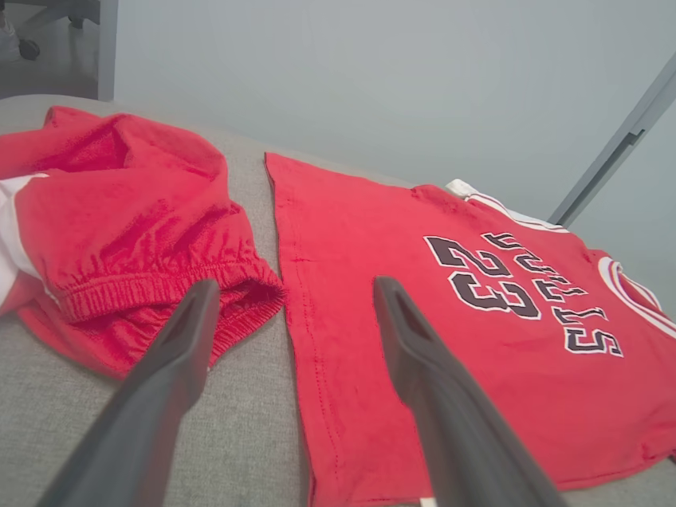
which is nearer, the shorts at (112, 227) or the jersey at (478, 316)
The shorts.

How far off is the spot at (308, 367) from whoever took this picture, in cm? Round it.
21 centimetres.

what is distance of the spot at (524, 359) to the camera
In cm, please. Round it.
28 centimetres.

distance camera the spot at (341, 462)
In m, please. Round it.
0.17 metres.

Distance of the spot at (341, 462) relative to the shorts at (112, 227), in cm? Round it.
16 centimetres.

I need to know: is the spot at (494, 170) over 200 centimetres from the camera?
No.

